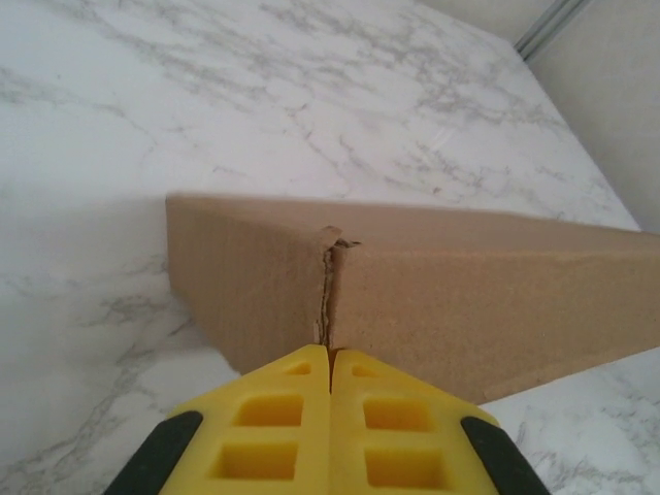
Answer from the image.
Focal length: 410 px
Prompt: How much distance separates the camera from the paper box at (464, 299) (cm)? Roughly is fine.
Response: 12 cm

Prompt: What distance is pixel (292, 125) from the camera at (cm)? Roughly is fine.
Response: 34 cm

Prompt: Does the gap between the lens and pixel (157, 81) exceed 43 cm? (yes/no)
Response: no

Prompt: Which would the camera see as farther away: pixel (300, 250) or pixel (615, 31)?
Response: pixel (615, 31)

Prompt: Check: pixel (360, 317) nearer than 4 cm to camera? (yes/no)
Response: no

